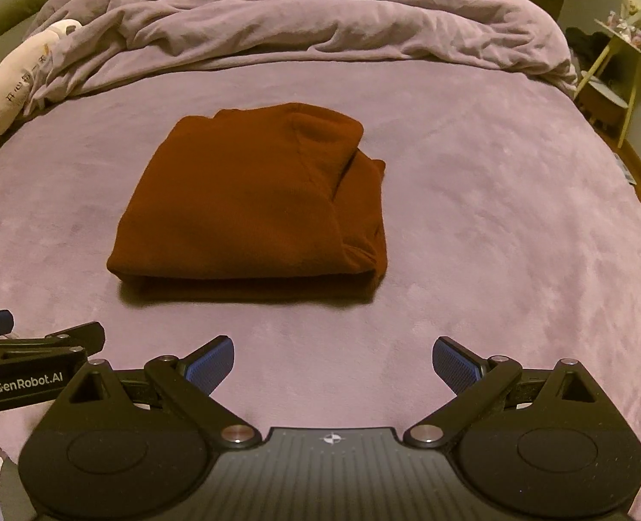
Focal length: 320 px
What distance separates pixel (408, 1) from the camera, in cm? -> 51.5
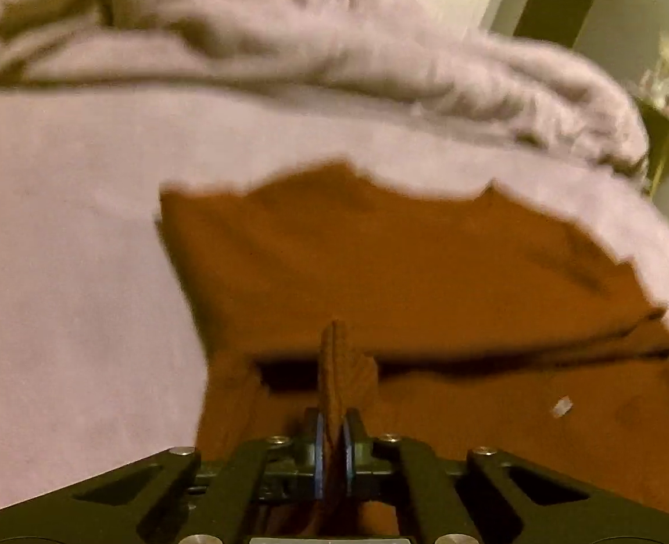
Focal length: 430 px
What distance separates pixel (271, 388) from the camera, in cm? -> 20.6
